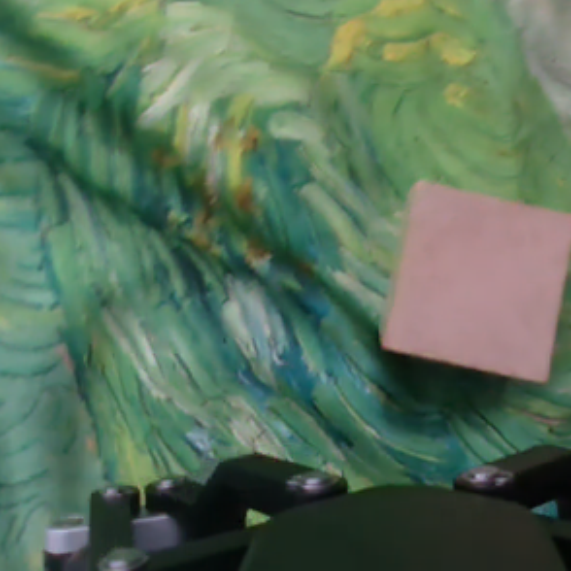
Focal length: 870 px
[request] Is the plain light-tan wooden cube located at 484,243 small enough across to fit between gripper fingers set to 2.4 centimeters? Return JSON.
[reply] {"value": false}
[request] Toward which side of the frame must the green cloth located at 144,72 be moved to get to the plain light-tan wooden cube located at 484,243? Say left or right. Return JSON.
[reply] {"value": "right"}
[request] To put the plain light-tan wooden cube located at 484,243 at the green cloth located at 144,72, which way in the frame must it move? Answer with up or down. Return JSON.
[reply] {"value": "up"}
